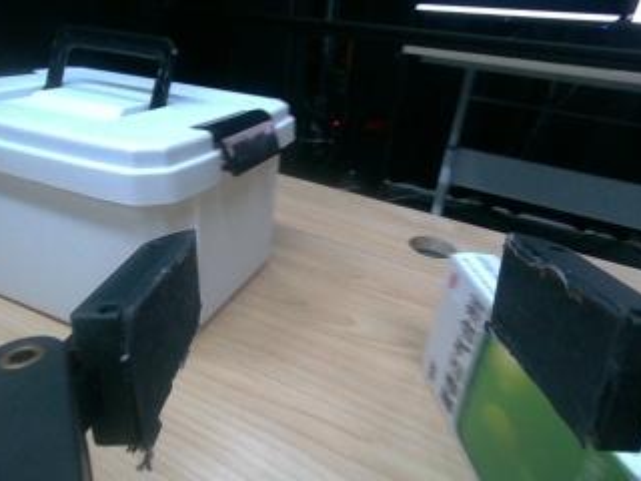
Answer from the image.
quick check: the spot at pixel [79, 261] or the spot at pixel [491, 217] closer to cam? spot at pixel [79, 261]
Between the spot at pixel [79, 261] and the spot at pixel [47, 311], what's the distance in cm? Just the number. 7.1
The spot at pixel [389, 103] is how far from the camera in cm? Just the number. 200.5
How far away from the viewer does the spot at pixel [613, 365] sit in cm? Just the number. 6.9
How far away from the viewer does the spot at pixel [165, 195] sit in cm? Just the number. 22.4
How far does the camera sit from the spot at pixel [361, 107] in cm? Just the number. 207.5
